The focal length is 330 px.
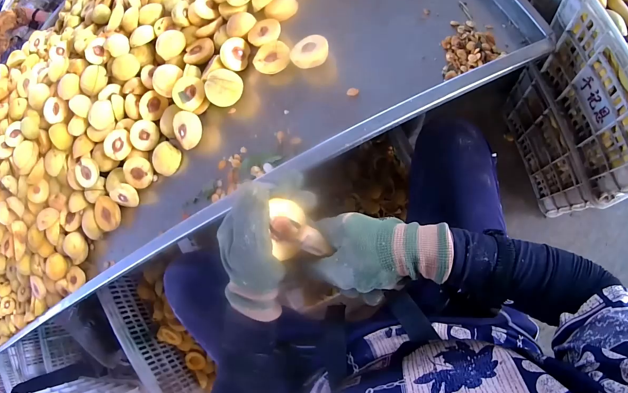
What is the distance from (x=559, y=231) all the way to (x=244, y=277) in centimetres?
84.6

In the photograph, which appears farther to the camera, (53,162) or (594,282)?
(53,162)

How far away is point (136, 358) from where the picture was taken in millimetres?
674

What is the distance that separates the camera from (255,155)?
50.2 cm

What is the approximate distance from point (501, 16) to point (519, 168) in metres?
0.471

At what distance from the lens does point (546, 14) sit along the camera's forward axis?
1.421 feet

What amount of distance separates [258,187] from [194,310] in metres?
0.268

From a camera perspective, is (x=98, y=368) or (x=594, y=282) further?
(x=98, y=368)

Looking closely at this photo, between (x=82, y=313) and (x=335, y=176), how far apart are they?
941 millimetres

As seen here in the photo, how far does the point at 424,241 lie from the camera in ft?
0.876

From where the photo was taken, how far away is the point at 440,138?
0.431 meters

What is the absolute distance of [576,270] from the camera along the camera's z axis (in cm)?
22.0

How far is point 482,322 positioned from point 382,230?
0.787 feet

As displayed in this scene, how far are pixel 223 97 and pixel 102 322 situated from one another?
2.999ft

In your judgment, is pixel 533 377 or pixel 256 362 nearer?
pixel 533 377

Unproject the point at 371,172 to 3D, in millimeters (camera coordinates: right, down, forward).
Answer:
(128, -53, 717)

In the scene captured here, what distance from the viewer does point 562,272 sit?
0.735 feet

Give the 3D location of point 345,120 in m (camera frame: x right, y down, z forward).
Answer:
(0.047, -0.113, 0.475)

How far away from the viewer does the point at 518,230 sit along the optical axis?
75.6 cm

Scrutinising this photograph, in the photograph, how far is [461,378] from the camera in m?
0.226

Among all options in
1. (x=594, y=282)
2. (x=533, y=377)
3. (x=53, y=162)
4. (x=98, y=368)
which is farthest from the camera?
(x=98, y=368)

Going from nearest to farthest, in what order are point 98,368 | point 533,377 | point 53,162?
point 533,377 → point 53,162 → point 98,368

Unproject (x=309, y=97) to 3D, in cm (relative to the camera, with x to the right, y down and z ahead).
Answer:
(-0.7, -15.9, 50.7)
